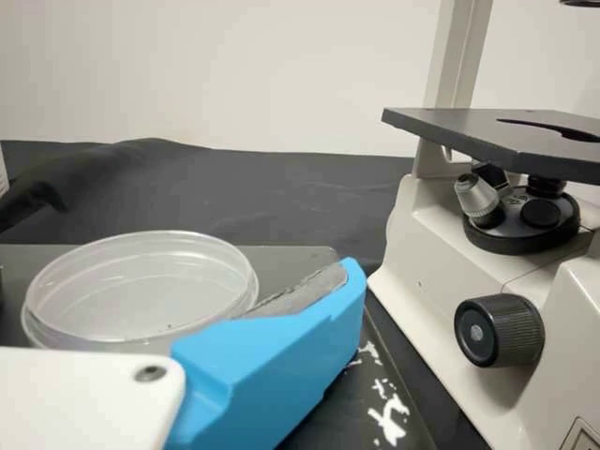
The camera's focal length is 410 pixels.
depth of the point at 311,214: 66 cm.
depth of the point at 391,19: 97 cm.
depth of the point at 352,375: 15 cm.
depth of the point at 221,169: 86 cm.
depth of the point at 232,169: 87 cm.
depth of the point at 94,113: 108 cm.
